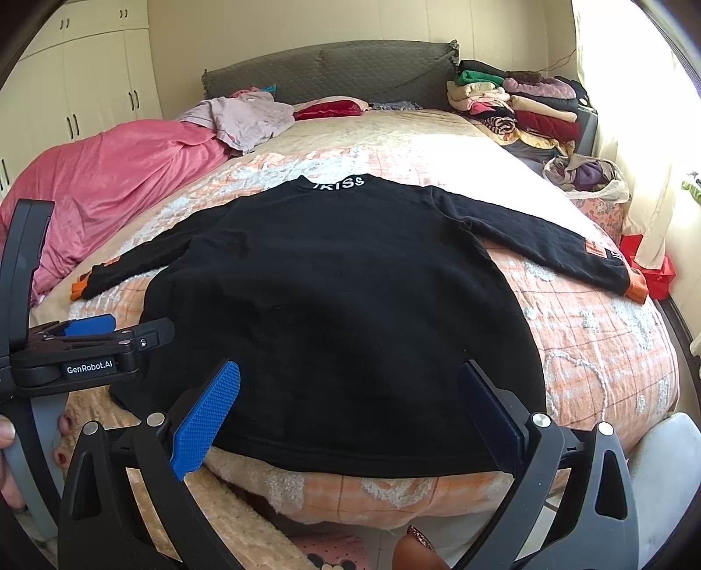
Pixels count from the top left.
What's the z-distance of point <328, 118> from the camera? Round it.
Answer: 53 in
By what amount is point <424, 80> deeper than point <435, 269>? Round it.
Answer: 49 in
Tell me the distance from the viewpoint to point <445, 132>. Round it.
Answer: 36 in
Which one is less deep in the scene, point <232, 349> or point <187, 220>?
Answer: point <232, 349>
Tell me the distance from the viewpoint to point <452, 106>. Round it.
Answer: 61 in
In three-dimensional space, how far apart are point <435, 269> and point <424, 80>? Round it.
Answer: 81 in
